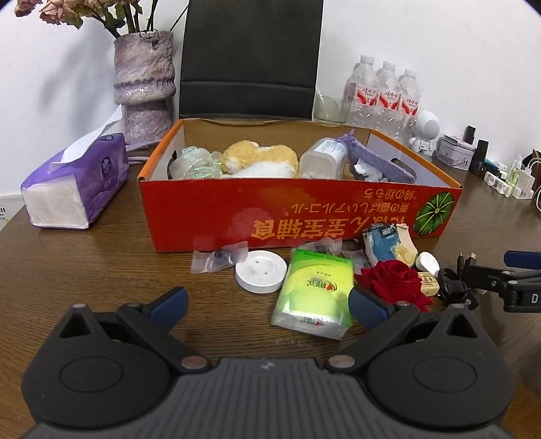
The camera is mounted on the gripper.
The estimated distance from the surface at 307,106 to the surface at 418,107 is 36cm.
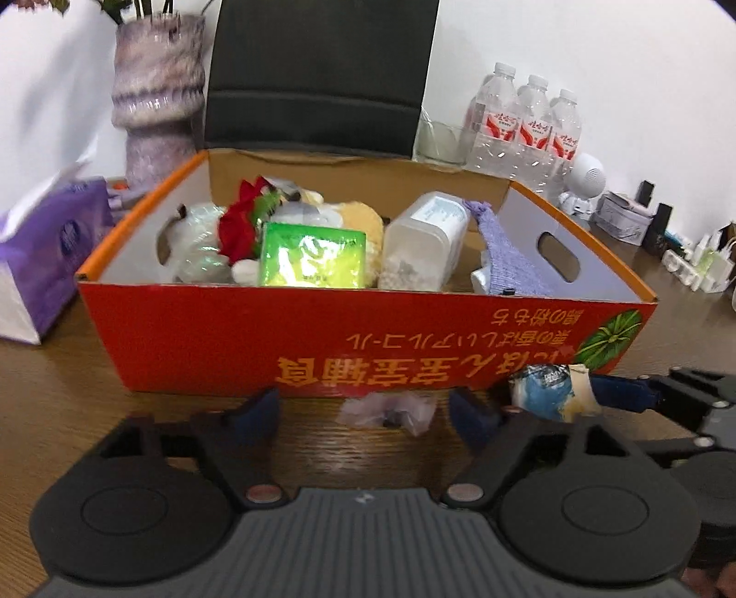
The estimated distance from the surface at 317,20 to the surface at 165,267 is 31cm.
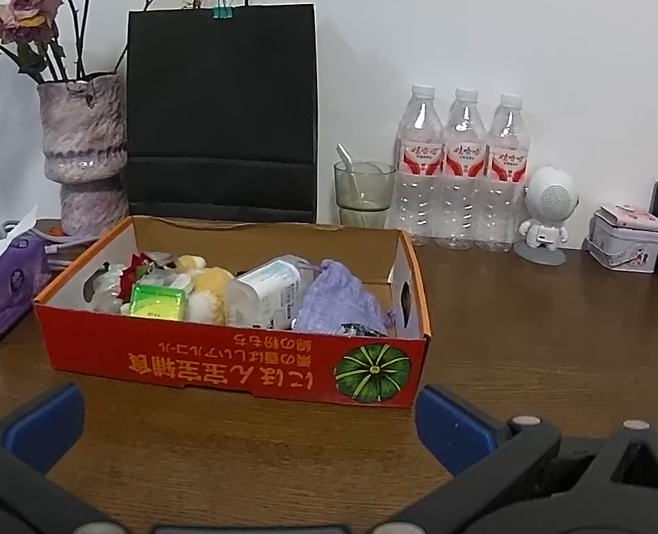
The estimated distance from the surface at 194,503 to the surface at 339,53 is 59cm.
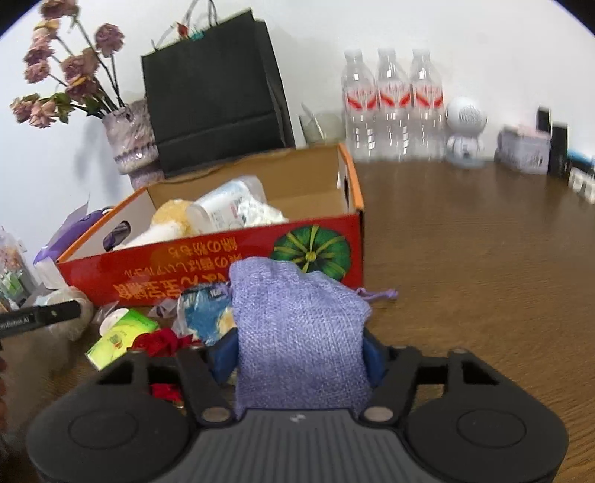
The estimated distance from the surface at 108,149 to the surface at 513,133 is 97cm.
